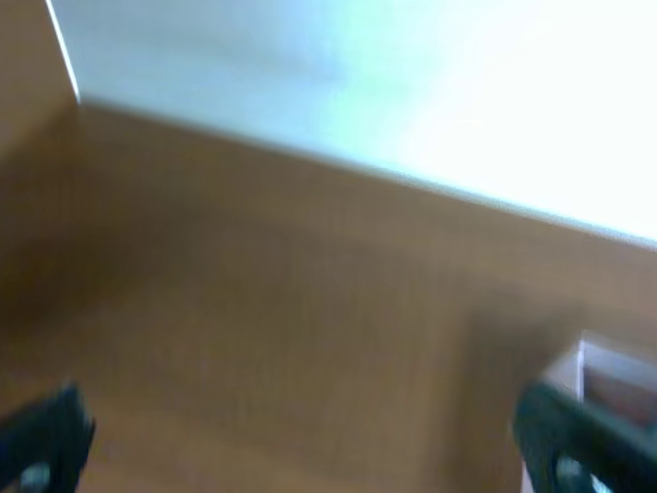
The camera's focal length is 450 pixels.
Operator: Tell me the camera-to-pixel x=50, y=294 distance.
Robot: about 43.5 cm
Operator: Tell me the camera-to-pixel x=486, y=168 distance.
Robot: about 63.6 cm
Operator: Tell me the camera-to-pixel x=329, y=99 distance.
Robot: about 62.4 cm
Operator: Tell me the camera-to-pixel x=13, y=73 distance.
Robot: about 56.3 cm
